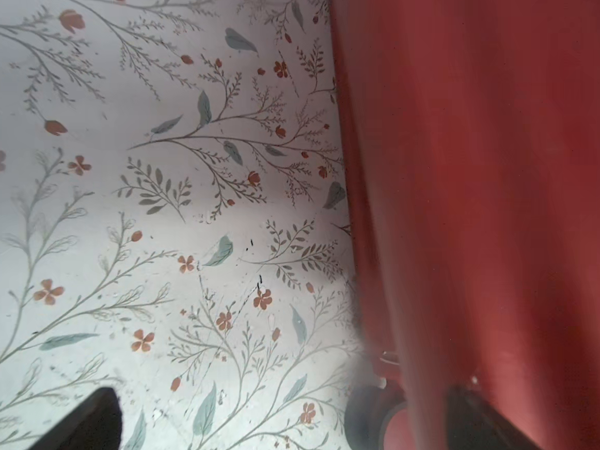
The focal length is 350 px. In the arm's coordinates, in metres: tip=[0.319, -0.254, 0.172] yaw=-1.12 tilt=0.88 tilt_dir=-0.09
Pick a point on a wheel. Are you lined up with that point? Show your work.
Wheel: at (383, 432)
Spot straight below the gripper: (158, 345)
Offset right in the image ≈ 0.180 m
Offset up in the image ≈ -0.073 m
Image right, in the arm's axes = (cos(yaw), sin(yaw)) = (cos(-1.12), sin(-1.12)) = (0.436, -0.900)
Image up, in the arm's axes = (-sin(yaw), cos(yaw)) = (0.900, 0.436)
Move = offset right * image right + offset up * image up = 0.180 * (0.436, -0.900) + (-0.073) * (0.900, 0.436) = (0.013, -0.194) m
New position = tip + move = (0.319, -0.254) + (0.013, -0.194) = (0.332, -0.448) m
Distance to move = sqrt(0.013^2 + (-0.194)^2) = 0.194 m
Lined up (within 0.02 m)? 0.194 >= 0.02, so no
